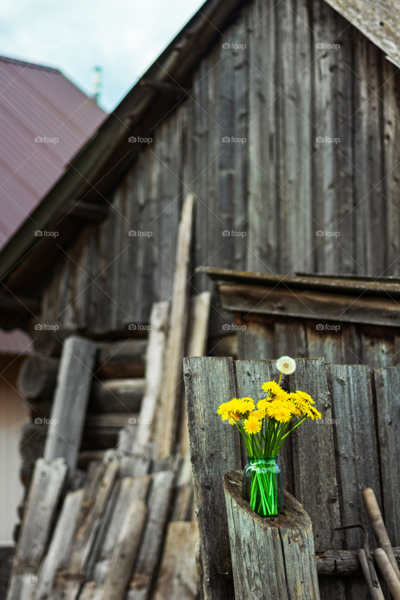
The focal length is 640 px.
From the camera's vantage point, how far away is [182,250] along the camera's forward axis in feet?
20.8

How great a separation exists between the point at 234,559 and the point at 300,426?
76 cm

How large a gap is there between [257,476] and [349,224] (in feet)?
11.0

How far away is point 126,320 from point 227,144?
2131 millimetres

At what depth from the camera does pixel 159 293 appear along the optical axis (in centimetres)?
665

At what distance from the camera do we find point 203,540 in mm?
2844

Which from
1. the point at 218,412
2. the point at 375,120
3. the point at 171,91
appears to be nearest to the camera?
the point at 218,412

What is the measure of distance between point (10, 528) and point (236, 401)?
342 inches

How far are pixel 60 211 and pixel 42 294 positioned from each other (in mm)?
1354

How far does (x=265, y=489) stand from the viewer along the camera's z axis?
8.56ft

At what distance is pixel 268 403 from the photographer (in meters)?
2.61

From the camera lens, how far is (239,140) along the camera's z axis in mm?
6258

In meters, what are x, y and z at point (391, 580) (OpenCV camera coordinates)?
(0.85, 1.24, 2.84)

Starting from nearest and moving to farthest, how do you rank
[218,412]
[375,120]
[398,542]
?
[218,412]
[398,542]
[375,120]

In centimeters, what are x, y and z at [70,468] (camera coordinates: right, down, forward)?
(-135, 174, 669)

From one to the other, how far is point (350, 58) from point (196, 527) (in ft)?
13.7

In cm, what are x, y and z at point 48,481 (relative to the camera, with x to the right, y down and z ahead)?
(-150, 179, 638)

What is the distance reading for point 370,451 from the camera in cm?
324

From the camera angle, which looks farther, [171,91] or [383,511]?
[171,91]

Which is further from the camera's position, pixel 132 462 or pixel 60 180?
pixel 60 180

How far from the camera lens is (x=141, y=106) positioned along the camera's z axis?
22.2 feet

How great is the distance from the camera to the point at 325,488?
10.2 ft

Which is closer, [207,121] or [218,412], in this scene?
[218,412]
